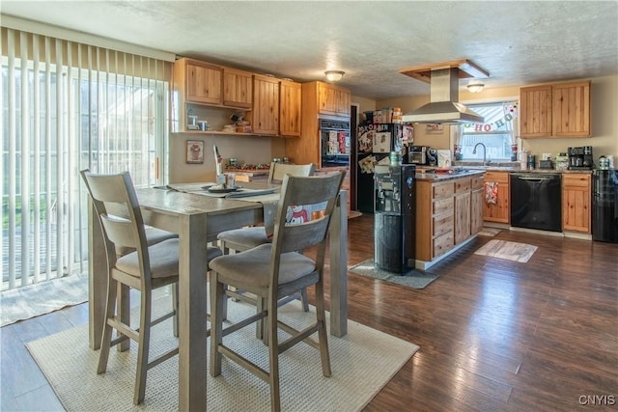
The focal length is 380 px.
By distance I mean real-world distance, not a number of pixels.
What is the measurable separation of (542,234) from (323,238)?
4.91 metres

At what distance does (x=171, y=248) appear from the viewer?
6.83 feet

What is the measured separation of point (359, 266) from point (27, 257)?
3048 mm

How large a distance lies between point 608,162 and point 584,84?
3.86ft

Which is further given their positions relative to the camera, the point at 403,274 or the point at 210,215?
the point at 403,274

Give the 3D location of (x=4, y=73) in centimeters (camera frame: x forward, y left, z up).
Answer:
(318, 253, 110)

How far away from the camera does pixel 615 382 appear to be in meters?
1.92

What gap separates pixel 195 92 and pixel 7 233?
2.28 meters

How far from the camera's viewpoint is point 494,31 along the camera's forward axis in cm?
348

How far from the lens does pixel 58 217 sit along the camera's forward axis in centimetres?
354

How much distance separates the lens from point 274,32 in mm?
3533

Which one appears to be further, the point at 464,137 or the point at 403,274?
the point at 464,137

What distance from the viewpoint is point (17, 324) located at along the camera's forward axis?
2.55 metres

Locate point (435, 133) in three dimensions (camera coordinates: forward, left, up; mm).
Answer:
(7180, -2365, 1359)

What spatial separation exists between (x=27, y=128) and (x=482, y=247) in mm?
4948

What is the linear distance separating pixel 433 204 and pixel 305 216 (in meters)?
1.30

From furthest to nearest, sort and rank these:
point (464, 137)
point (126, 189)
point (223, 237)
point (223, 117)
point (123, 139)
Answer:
point (464, 137) → point (223, 117) → point (123, 139) → point (223, 237) → point (126, 189)

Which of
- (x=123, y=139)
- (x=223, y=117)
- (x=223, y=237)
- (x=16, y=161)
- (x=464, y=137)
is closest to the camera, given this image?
(x=223, y=237)

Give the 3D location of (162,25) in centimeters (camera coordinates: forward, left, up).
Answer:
(335, 128, 158)

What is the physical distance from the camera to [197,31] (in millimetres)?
3508

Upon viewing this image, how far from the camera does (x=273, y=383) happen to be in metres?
1.64

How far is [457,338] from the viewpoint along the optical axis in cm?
240

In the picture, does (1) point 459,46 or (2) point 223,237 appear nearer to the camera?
(2) point 223,237
